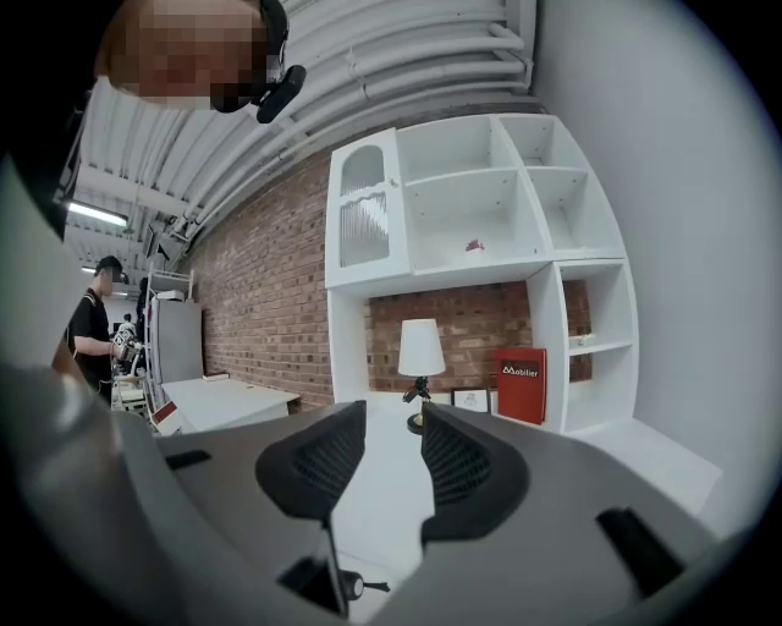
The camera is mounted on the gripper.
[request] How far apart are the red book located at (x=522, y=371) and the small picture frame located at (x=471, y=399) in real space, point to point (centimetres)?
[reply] 22.4
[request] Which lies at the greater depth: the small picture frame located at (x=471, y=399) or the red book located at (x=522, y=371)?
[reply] small picture frame
